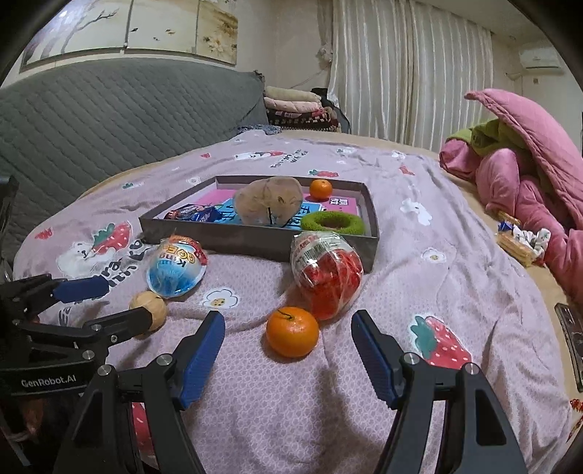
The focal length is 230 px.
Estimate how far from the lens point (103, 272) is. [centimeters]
Approximately 20.5 centimeters.
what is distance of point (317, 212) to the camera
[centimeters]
Approximately 27.9 centimeters.
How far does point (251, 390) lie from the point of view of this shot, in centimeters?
Approximately 11.4 centimeters.
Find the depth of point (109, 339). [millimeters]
Approximately 88 millimeters.
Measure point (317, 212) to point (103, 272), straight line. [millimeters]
Approximately 285 millimeters.
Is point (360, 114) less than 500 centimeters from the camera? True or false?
True.
